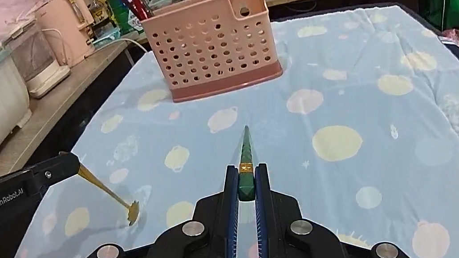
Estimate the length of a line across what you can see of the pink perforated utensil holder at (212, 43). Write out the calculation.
True span: about 17.9 cm
Opposite edges: (157, 59), (270, 26)
Span in the image = sqrt((270 - 157)^2 + (59 - 26)^2) = 118 px
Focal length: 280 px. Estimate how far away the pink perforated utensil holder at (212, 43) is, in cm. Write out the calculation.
Distance from the camera = focal length * true span / span in the image = 280 * 17.9 / 118 = 42.5 cm
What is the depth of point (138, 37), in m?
0.862
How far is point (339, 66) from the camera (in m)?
0.396
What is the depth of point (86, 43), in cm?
80.0
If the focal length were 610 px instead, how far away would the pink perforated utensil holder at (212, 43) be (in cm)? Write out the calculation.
Distance from the camera = focal length * true span / span in the image = 610 * 17.9 / 118 = 92.5 cm
